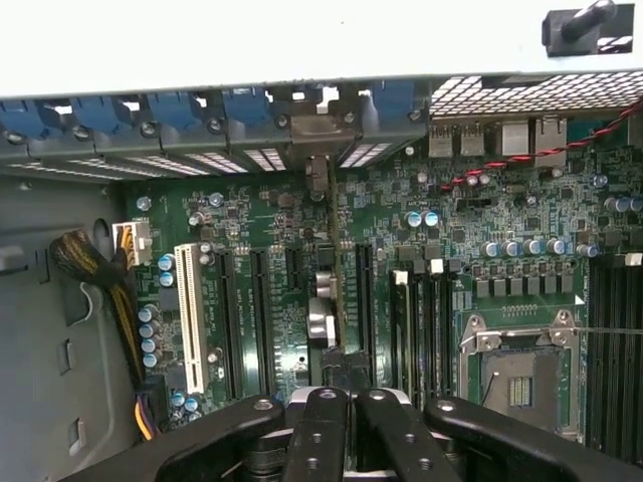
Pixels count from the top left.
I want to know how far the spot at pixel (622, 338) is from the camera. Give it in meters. roughly 0.245 meters
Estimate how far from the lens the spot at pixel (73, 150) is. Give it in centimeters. roughly 12.1 centimeters
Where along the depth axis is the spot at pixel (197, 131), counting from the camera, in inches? roughly 4.7 inches
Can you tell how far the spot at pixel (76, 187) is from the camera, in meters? roughly 0.191 meters
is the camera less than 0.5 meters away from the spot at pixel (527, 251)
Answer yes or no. yes
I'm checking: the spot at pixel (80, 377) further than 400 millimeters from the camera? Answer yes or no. no
